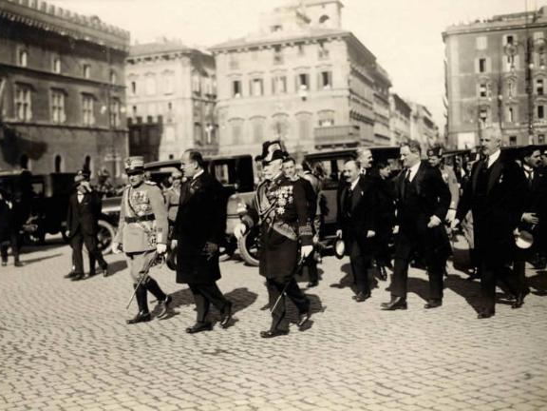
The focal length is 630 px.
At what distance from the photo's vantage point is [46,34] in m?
44.4

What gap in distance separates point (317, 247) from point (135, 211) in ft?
12.6

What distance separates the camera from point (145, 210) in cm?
771

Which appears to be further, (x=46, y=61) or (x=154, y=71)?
(x=154, y=71)

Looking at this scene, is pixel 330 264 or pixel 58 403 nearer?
pixel 58 403

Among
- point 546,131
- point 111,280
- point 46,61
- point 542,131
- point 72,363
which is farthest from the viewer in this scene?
point 46,61

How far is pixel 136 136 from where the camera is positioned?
69.5 meters

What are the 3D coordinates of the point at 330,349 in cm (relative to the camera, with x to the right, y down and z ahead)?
(54, 137, 601)

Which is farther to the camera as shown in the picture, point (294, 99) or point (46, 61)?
point (294, 99)

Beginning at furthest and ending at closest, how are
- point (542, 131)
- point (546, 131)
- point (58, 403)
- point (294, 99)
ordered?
point (294, 99), point (542, 131), point (546, 131), point (58, 403)

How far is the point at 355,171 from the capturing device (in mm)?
8751

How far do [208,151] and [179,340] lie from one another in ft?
213

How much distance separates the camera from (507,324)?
21.8 feet

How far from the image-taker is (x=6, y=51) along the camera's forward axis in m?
41.1

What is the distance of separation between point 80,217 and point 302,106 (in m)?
48.0

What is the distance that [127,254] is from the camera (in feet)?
25.3

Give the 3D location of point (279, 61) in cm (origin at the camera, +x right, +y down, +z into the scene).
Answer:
(58, -1348, 5915)

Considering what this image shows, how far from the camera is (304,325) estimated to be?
277 inches

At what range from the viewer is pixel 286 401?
4.60 meters

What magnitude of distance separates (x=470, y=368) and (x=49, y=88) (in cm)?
4497

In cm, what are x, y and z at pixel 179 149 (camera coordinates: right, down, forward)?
(-1004, -597, 6787)

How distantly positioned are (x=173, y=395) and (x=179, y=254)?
234 cm

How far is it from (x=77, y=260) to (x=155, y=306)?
12.1 feet
